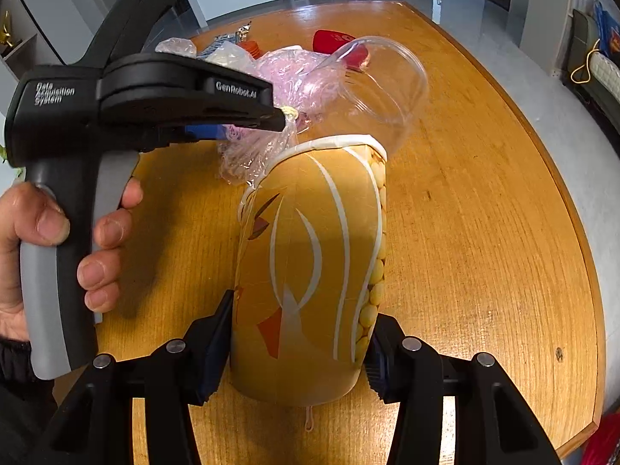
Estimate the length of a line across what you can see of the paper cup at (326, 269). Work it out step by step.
Actual span ≈ 5.1 cm
Opposite edges: (237, 265), (383, 273)
Span in the image = √((383 − 237)² + (273 − 265)²) = 146 px
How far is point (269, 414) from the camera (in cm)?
12.7
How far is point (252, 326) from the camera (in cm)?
8.4
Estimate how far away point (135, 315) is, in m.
0.173
